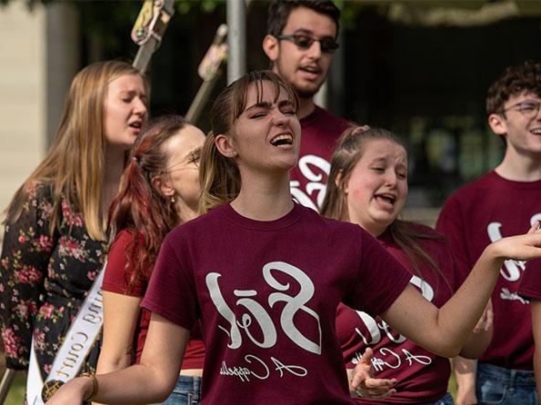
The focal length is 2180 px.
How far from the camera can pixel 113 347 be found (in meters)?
6.90

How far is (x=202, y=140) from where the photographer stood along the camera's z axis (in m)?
7.50

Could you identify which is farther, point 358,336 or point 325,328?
point 358,336

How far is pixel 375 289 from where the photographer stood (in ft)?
18.1

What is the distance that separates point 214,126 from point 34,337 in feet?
8.75

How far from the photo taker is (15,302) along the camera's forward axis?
841 centimetres

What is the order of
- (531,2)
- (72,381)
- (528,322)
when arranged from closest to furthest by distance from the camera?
1. (72,381)
2. (528,322)
3. (531,2)

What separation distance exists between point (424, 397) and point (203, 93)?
4948mm

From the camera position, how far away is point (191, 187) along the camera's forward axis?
24.0 feet

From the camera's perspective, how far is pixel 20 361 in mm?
8633

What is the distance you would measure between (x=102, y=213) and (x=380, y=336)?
165 cm

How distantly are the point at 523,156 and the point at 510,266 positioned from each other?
0.53 meters

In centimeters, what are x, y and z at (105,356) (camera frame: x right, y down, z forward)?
(-52, 49, 691)

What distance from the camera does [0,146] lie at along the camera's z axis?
123 feet

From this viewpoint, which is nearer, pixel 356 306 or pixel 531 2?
pixel 356 306

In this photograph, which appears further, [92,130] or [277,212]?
[92,130]

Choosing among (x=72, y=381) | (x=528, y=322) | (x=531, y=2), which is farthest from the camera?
(x=531, y=2)

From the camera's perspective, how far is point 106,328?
22.8 feet

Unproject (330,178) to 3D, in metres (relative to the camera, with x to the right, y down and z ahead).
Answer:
(0.20, -0.08, 7.45)

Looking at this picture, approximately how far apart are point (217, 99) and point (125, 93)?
8.61 feet

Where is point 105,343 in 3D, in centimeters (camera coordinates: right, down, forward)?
(-52, 45, 693)

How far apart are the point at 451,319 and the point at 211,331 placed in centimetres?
59

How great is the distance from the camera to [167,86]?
39062 millimetres
